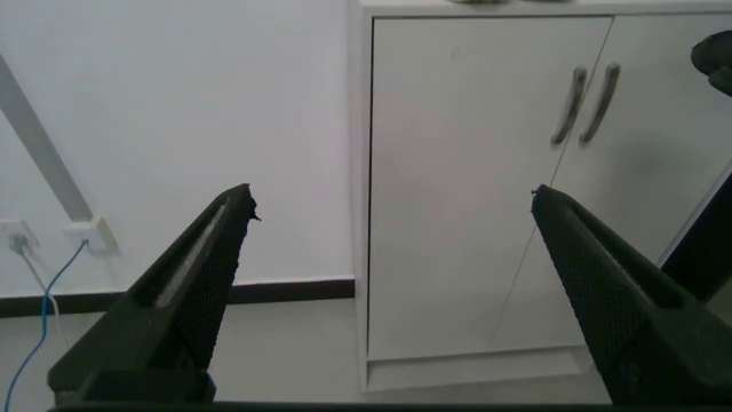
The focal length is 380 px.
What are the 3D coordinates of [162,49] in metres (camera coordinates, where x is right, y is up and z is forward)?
(-0.248, 0.199, 0.460)

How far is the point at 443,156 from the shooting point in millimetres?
341

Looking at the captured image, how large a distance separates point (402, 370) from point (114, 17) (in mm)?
646

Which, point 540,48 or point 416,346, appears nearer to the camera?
point 540,48

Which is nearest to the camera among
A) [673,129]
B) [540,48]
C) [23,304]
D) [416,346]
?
[540,48]

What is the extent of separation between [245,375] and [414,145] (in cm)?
51.8

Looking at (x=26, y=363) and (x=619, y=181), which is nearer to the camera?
(x=619, y=181)

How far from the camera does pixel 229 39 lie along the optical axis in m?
0.460

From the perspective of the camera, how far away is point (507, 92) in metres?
0.312

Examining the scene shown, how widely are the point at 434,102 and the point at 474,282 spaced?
0.825ft

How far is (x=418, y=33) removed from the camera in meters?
0.274

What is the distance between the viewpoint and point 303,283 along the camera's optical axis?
2.321 ft

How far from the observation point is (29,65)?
45.7 cm

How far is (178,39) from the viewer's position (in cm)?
45.5

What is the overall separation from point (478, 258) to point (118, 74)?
0.502m

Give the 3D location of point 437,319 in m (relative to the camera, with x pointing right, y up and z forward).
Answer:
(0.102, -0.149, 0.512)

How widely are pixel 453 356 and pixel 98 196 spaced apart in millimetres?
632

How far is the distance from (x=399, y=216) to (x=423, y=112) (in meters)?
0.112

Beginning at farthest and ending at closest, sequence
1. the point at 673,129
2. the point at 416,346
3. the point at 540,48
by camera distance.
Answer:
the point at 416,346
the point at 673,129
the point at 540,48

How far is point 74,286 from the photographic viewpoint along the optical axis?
66.4 cm

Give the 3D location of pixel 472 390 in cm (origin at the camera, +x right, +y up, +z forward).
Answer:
(18.8, -30.8, 63.6)

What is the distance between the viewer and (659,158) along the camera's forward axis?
37.1cm
